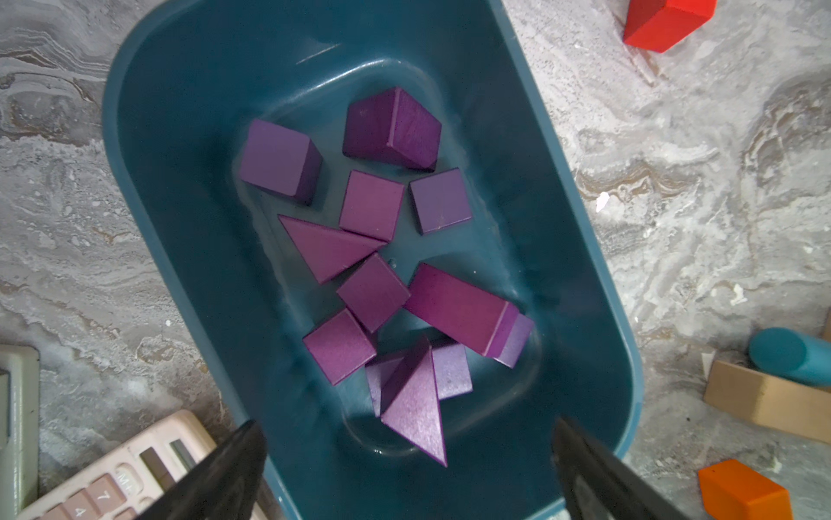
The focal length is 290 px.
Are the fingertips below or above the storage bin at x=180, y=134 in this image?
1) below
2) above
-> 1) below
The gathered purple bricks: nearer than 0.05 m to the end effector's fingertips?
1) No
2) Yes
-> 1) No
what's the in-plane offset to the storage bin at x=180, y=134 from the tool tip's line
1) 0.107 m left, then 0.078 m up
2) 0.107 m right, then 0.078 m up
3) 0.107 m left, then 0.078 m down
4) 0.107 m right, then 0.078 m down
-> 1) 0.107 m left, then 0.078 m up
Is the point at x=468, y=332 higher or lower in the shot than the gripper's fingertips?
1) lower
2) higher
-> 2) higher
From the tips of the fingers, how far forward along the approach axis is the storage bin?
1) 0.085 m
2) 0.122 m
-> 1) 0.085 m
